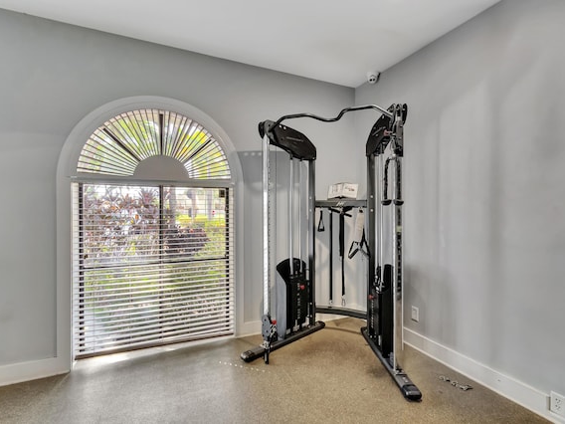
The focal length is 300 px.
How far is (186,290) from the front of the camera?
9.04 ft

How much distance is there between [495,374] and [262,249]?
2050 millimetres

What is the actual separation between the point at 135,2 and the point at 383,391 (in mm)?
3120

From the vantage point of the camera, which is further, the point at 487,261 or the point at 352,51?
the point at 352,51

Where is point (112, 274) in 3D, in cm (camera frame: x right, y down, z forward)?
(-140, 51, 252)

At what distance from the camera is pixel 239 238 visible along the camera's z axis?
9.43ft

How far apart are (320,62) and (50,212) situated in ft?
8.56

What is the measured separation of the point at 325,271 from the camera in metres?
3.34

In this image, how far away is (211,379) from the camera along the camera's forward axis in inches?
86.5

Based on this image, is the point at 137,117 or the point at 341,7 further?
the point at 137,117

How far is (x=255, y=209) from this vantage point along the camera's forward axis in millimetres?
2970

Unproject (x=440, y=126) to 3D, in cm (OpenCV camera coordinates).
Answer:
(130, -70, 243)

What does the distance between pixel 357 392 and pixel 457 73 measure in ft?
8.06

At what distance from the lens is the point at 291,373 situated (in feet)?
7.38

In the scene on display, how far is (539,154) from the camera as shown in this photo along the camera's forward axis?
1.76m

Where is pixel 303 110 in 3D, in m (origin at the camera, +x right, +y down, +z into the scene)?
(0.23, -1.08, 3.19)

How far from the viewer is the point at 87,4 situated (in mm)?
2102

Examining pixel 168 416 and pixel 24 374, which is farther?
pixel 24 374

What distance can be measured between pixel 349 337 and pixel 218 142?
224cm

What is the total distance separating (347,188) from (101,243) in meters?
2.21

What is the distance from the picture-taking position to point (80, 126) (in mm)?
2370
